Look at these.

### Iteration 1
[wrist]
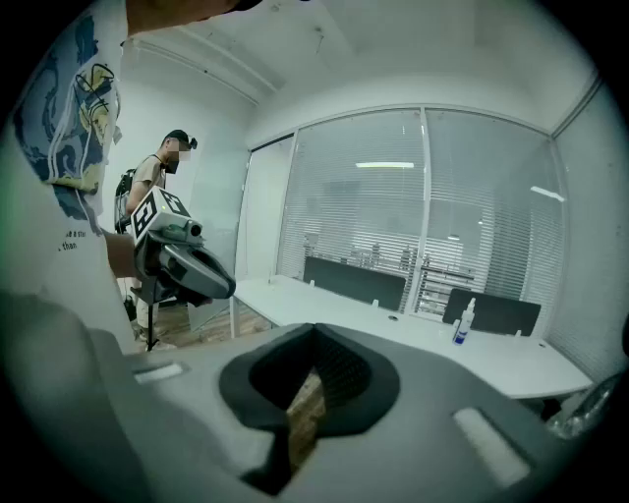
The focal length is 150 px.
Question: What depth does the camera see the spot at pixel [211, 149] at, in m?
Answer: Approx. 1.564 meters.

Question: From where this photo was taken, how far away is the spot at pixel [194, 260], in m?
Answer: Approx. 0.152 meters.


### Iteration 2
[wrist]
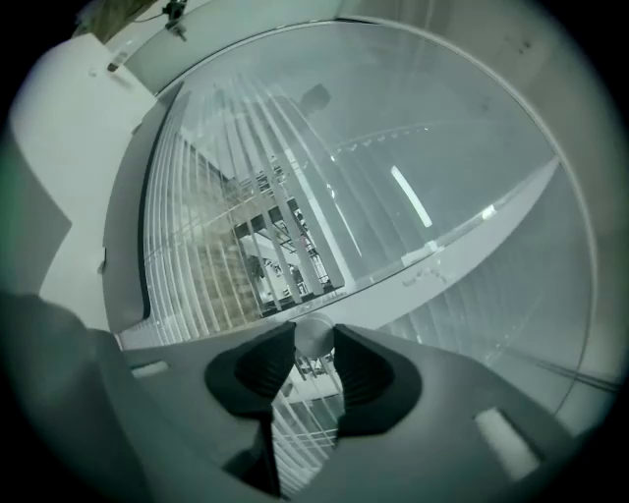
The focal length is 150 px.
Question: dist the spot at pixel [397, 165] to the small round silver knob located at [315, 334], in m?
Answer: Approx. 0.198 meters.

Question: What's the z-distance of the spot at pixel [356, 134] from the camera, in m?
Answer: Approx. 0.166 meters.

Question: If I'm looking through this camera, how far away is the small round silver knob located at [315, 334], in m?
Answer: Approx. 0.100 meters.

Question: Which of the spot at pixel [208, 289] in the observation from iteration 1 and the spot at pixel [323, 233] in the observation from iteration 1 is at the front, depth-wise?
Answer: The spot at pixel [208, 289] in the observation from iteration 1.


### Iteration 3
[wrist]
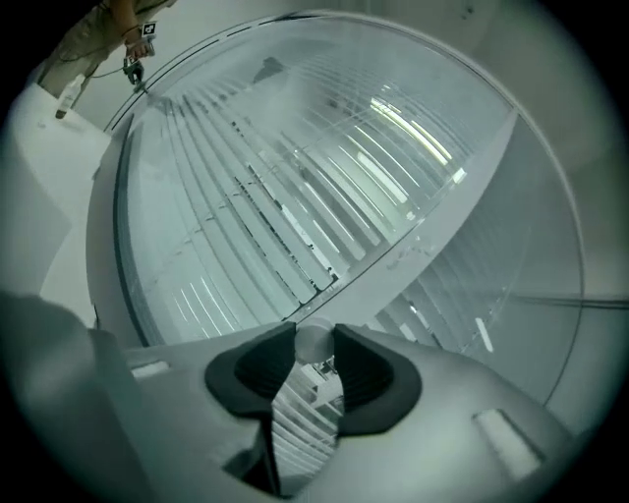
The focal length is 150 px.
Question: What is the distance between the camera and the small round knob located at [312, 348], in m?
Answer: Approx. 0.100 meters.

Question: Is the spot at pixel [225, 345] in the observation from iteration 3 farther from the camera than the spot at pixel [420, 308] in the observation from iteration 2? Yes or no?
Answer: No.

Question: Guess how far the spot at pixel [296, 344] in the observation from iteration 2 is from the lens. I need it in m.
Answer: Approx. 0.099 meters.

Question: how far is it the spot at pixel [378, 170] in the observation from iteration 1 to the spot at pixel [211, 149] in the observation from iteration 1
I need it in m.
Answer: Approx. 2.142 meters.

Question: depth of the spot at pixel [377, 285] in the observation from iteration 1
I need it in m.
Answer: Approx. 0.973 meters.

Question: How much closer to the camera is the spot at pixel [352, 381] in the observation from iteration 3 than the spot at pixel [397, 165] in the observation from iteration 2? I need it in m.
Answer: 0.080 meters.

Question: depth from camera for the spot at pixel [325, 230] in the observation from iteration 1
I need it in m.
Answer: Approx. 1.229 meters.

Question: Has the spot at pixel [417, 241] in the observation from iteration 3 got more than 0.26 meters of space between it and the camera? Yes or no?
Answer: No.

